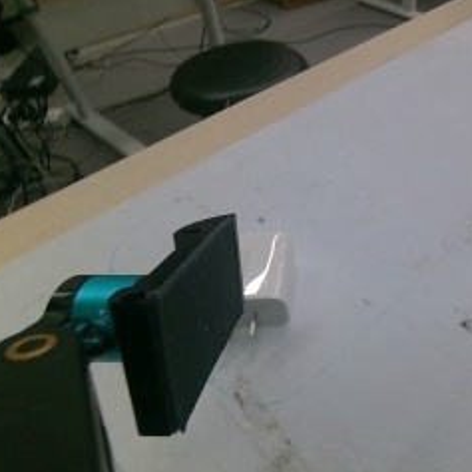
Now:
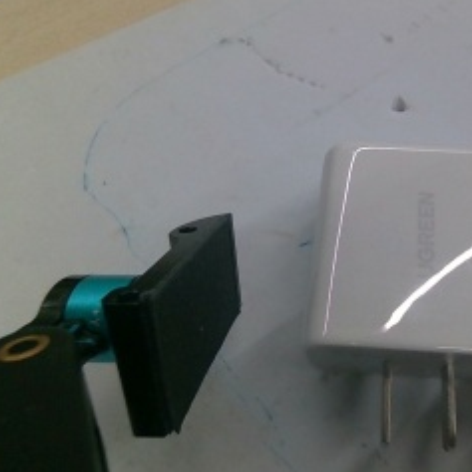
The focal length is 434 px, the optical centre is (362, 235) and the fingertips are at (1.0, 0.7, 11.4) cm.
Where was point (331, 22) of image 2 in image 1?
[231, 185]
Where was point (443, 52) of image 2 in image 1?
[285, 193]
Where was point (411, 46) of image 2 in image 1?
[269, 193]
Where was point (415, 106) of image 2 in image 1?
[268, 220]
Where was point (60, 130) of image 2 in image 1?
[98, 249]
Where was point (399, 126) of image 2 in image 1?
[259, 229]
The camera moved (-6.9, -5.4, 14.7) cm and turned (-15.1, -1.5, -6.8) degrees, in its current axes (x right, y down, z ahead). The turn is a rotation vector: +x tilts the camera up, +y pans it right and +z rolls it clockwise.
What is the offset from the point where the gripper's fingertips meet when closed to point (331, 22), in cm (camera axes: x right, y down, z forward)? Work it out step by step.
Same point in image 1: (231, 185)
Lens distortion: small
Corrected for the turn = (231, 185) rotated by (15.1, 1.5, 6.8) degrees = (249, 48)
Parallax in x = 249 - 331 = -82 px
Pixels from centre = 249 - 362 = -113 px
Depth = (focal length · move right - pixels from centre · move ahead) / parallax = (434 · (-6.9) - (-113) · 14.7) / (-82) = (-2994.6 - (-1661.1)) / (-82) = -1333.5 / (-82) = 16.3 cm
Right of the camera = (x - centre x) · depth / focal length = (331 - 362) · 16.3 / 434 = -1.2 cm
Down from the camera = (y - centre y) · depth / focal length = (22 - 235) · 16.3 / 434 = -8.0 cm
From the fingertips = (right, down, depth) - fingertips = (-1.2, -8.0, 16.3) - (1.0, 0.7, 11.4) = (-2.2, -8.7, 4.9) cm
Between the fingers? no
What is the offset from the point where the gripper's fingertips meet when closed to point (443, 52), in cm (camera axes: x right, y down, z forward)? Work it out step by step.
Same point in image 1: (285, 193)
Lens distortion: small
Corrected for the turn = (285, 193) rotated by (15.1, 1.5, 6.8) degrees = (305, 63)
Parallax in x = 305 - 443 = -138 px
Pixels from centre = 305 - 362 = -57 px
Depth = (focal length · move right - pixels from centre · move ahead) / parallax = (434 · (-6.9) - (-57) · 14.7) / (-138) = (-2994.6 - (-837.9)) / (-138) = -2156.7 / (-138) = 15.6 cm
Right of the camera = (x - centre x) · depth / focal length = (443 - 362) · 15.6 / 434 = 2.9 cm
Down from the camera = (y - centre y) · depth / focal length = (52 - 235) · 15.6 / 434 = -6.6 cm
From the fingertips = (right, down, depth) - fingertips = (2.9, -6.6, 15.6) - (1.0, 0.7, 11.4) = (1.9, -7.3, 4.2) cm
Between the fingers? no
